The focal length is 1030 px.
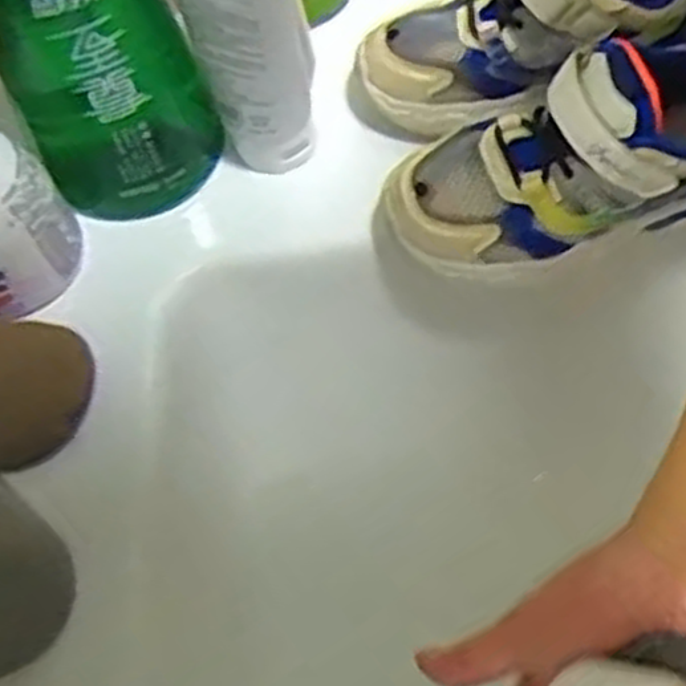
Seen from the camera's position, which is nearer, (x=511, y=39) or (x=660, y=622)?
(x=660, y=622)

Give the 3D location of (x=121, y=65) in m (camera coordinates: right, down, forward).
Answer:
(-0.092, -0.117, 0.447)

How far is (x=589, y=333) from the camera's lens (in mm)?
509

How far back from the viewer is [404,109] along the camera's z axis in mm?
500

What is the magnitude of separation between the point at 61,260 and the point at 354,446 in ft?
0.522

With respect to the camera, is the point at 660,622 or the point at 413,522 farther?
the point at 413,522

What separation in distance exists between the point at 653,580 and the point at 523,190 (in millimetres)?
173

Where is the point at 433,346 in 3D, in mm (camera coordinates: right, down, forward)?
(45, 2, 508)

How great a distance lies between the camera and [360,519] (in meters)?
0.506

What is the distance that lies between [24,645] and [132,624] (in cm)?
6.0

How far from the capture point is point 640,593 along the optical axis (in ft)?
1.288

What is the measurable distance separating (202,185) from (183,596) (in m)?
0.194

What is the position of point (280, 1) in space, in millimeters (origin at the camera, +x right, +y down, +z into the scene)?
(-26, -143, 433)

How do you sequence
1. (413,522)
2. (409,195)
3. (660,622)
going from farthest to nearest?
(413,522) > (409,195) > (660,622)

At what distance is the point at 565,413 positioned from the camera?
0.511 m

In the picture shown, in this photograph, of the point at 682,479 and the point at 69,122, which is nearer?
the point at 682,479

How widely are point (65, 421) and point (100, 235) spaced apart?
0.098m

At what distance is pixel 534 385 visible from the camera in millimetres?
512

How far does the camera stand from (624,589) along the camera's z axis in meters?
0.396

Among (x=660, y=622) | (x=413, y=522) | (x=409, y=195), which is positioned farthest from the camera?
(x=413, y=522)

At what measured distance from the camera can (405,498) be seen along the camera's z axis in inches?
20.01

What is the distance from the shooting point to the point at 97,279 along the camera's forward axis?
49.5 cm

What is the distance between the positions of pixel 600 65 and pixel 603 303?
13.6 centimetres
